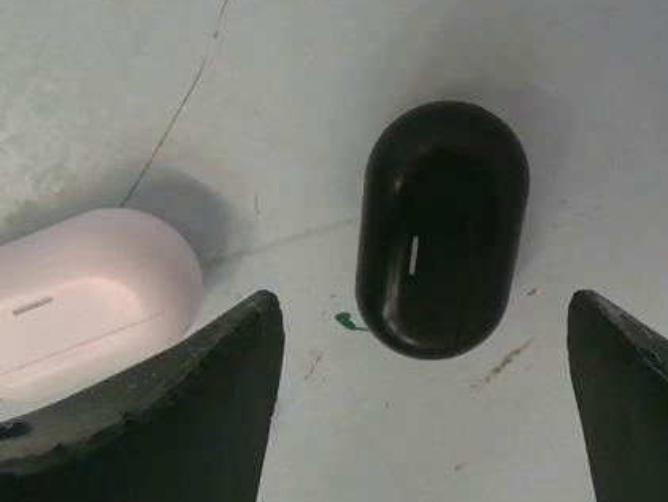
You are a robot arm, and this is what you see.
Taking pixel (610, 409) as the closer one, how much farther is pixel (324, 11)? Report lengths in metres. Number only. Answer: 0.050
What's the camera's distance to pixel (638, 305)? Report lengths in metres. Number only. Answer: 0.190
Based on this photo, what's the distance between pixel (554, 448) and pixel (324, 11)? Report lengths in metres. Number only. Answer: 0.150
Is pixel (18, 61) more than 0.35 m from where the picture was taken? Answer: no
Depth estimate for pixel (381, 72), please. Report lengths in metres. Number only. Answer: 0.165
Pixel (551, 275) is how far from the camera? Report lengths in metres. Number only. Answer: 0.187
how far pixel (551, 275) from pixel (638, 305)
Report lengths in metres. Number only. Answer: 0.029
